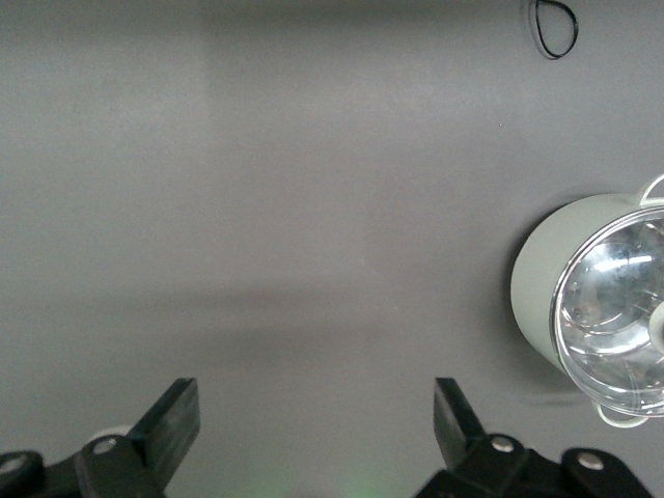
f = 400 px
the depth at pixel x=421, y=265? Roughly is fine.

0.57 meters

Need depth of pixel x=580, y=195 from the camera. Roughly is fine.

0.55 meters

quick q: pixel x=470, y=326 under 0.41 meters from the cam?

no

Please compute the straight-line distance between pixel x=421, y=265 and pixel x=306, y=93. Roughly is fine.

0.28 meters

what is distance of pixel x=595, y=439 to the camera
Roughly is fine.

0.62 meters

